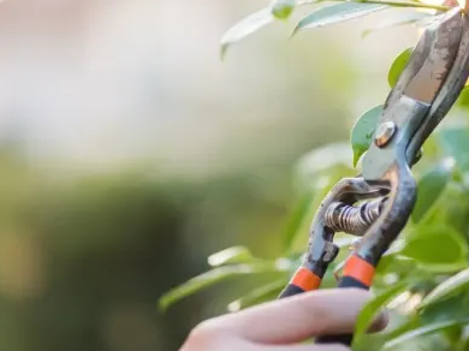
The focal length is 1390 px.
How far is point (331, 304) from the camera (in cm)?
49.4
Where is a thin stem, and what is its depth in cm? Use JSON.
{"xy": [420, 5], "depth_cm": 53.5}
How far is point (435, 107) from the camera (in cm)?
51.9
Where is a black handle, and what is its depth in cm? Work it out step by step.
Pixel: (344, 335)
Opposite edges: (334, 343), (354, 278)
Span in the image = sqrt((354 - 334)**2 + (343 - 278)**2) = 68 px
True span ~ 2.5 cm
Distance = focal length * true span / span in the image = 1390 * 2.5 / 68 = 51.1 cm
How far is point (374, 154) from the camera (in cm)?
52.9
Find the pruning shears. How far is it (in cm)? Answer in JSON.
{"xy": [395, 152], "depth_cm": 51.9}
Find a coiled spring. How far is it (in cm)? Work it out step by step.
Pixel: (354, 216)
Opposite edges: (325, 221), (381, 209)
Span in the image = sqrt((381 - 325)**2 + (221 - 209)**2) = 57 px
True span ~ 2.2 cm
Distance = focal length * true span / span in the image = 1390 * 2.2 / 57 = 53.6 cm
